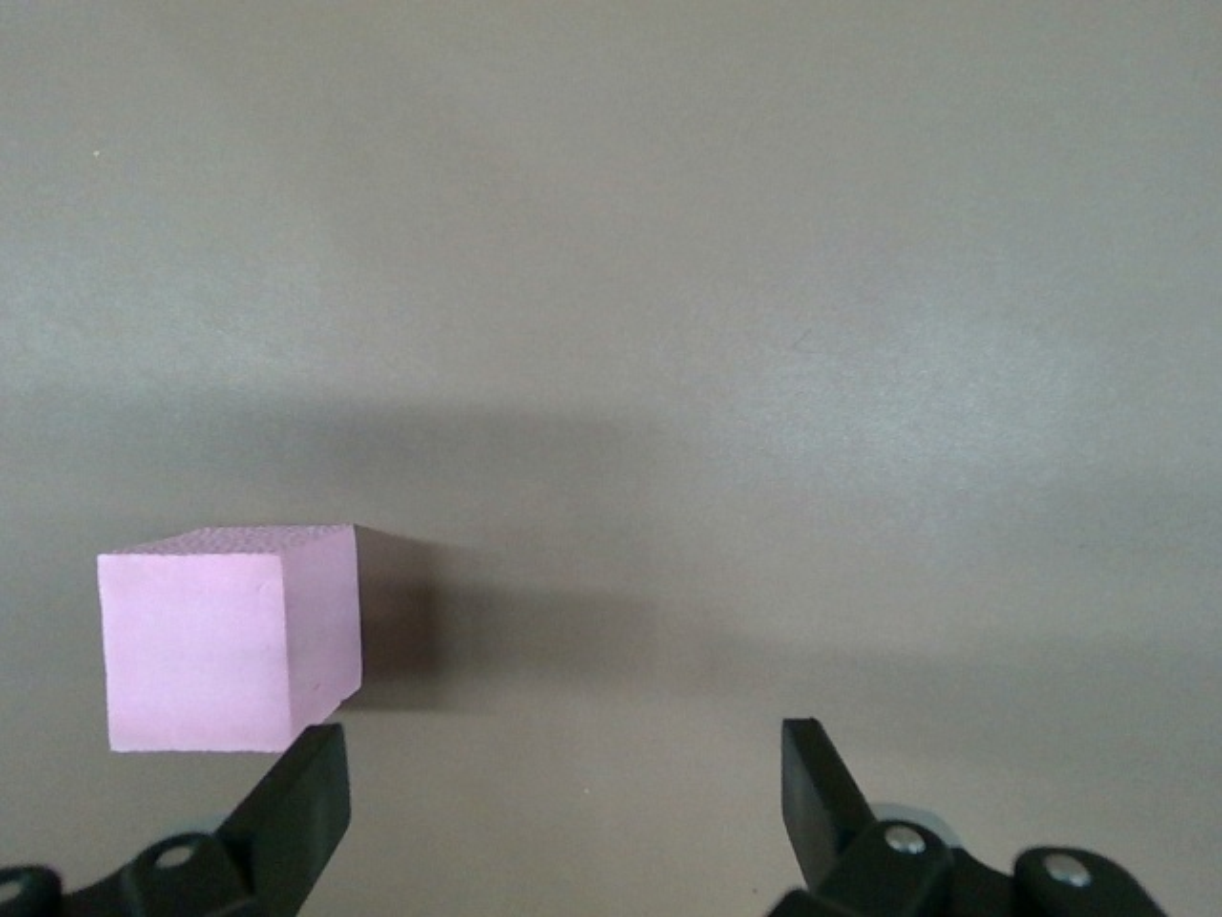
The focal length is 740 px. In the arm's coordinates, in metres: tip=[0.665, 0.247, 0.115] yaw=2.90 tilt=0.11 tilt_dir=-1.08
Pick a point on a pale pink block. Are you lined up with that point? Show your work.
Pale pink block: at (231, 625)
Spot straight below the gripper: (607, 605)
Offset right in the picture ≈ -0.112 m
Offset up in the picture ≈ 0.007 m (measured in the arm's xy plane; from this camera angle, the point appears below the landing spot)
Picture right, in the arm's axes = (cos(yaw), sin(yaw)) = (cos(2.90), sin(2.90)) = (-0.971, 0.239)
Picture up, in the arm's axes = (-sin(yaw), cos(yaw)) = (-0.239, -0.971)
Move = offset right × picture right + offset up × picture up = -0.112 × (-0.971, 0.239) + 0.007 × (-0.239, -0.971) = (0.107, -0.034) m
Target = tip + move = (0.665, 0.247) + (0.107, -0.034) = (0.772, 0.213) m
Length of the move = √(0.107² + (-0.034)²) = 0.112 m
Lined up (within 0.02 m)? 0.112 ≥ 0.02, so no
